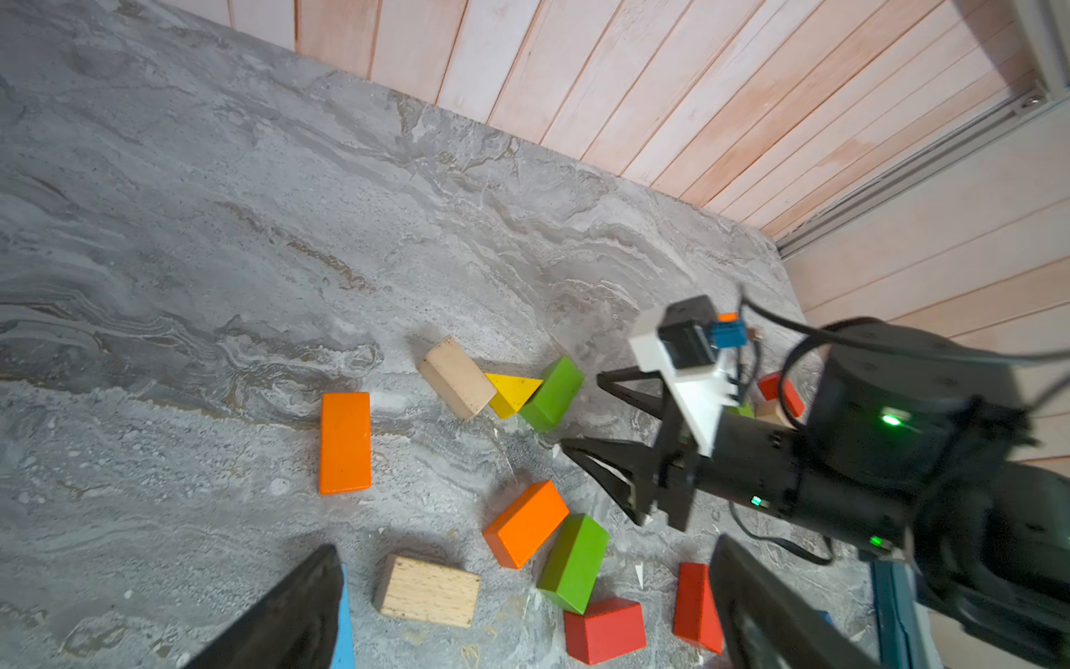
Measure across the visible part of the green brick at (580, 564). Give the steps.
Actual span ≈ 3.9 cm
Endpoints: (550, 552), (598, 572)
Span in the image = √((598 - 550)² + (572 - 552)²) = 52 px
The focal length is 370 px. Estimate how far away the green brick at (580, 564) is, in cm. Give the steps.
Depth = focal length × actual span / span in the image = 370 × 3.9 / 52 = 27.8 cm
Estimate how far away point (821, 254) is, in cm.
73.9
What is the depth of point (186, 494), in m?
0.216
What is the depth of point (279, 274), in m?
0.280
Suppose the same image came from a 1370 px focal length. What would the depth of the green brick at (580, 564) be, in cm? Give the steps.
Depth = focal length × actual span / span in the image = 1370 × 3.9 / 52 = 102.8 cm
